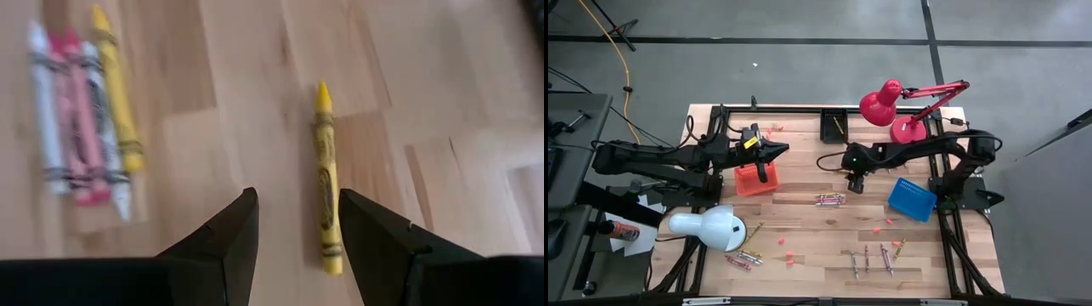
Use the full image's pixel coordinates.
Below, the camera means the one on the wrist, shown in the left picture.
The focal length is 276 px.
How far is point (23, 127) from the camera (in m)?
0.141
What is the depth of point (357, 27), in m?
0.148
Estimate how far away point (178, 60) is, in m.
0.146
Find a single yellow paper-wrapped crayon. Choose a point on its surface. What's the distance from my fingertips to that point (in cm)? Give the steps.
Where the fingertips would meet: pixel (303, 199), depth ≈ 10.9 cm
Single yellow paper-wrapped crayon: pixel (325, 174), depth ≈ 13.2 cm
Ahead = object depth − fingertip depth = 13.2 − 10.9 = 2.3 cm
Right of the fingertips ≈ 1.2 cm
Down from the fingertips ≈ -0.8 cm
Total distance = √(ahead² + right² + down²) = √(2.3² + 1.2² + (-0.8)²) = 2.7 cm
